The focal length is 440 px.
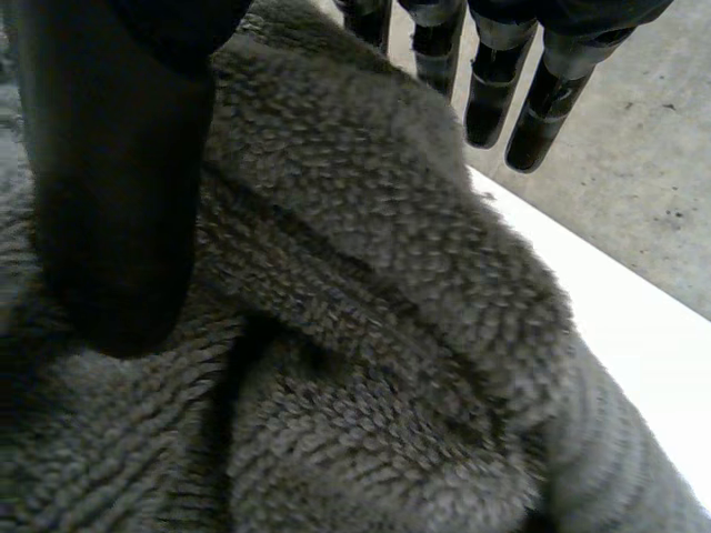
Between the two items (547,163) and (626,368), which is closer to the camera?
(626,368)

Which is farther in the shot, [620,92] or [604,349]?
[620,92]

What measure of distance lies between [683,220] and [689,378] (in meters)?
0.19

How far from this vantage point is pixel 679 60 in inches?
18.21

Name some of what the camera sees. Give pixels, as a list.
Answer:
- towel [368,277]

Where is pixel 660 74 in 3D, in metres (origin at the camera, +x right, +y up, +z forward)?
(0.338, 0.206, 0.474)

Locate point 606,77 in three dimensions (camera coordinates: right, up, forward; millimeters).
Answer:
(297, 217, 506)

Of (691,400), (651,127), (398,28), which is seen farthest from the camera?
(398,28)

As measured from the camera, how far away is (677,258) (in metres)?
0.48

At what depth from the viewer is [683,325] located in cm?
45.0

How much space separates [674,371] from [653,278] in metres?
0.15

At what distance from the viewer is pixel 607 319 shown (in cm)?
41.9

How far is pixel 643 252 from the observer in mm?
505

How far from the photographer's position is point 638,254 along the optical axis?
508mm

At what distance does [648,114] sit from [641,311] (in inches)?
8.73

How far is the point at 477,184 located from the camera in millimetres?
574

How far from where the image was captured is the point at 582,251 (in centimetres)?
51.2

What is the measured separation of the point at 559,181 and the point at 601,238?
0.285ft
